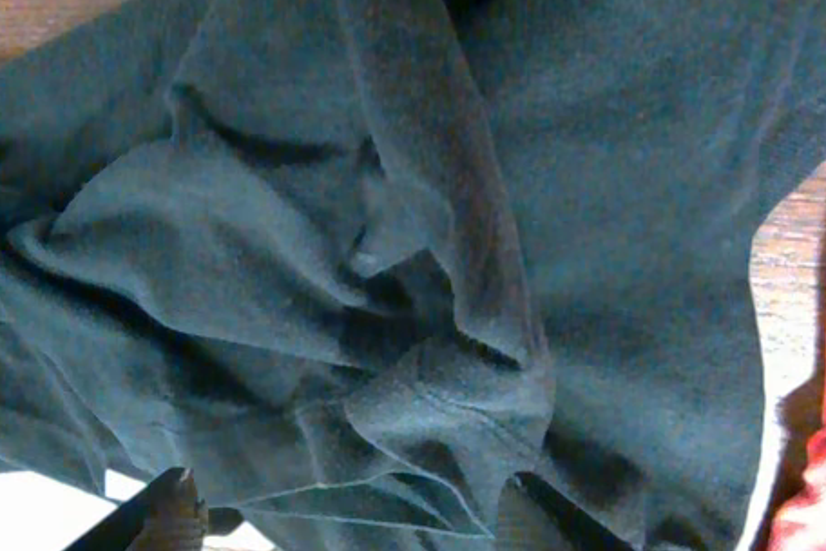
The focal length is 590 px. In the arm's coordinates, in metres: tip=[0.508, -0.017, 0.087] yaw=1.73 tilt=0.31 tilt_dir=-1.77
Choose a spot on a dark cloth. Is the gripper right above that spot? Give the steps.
Dark cloth: pixel (214, 247)
Going straight down, the gripper lands at: (426, 331)
Error right in the image ≈ -0.062 m
Error up in the image ≈ 0.019 m
Image right, in the arm's axes = (cos(yaw), sin(yaw)) = (cos(1.73), sin(1.73)) = (-0.159, 0.987)
Image up, in the arm's axes = (-sin(yaw), cos(yaw)) = (-0.987, -0.159)
Move = error right × image right + error up × image up = -0.062 × (-0.159, 0.987) + 0.019 × (-0.987, -0.159) = (-0.009, -0.064) m
Goal = tip + move = (0.508, -0.017) + (-0.009, -0.064) = (0.499, -0.081) m
Length of the move = √((-0.009)² + (-0.064)²) = 0.065 m
Lined up (within 0.02 m)? 0.065 ≥ 0.02, so no
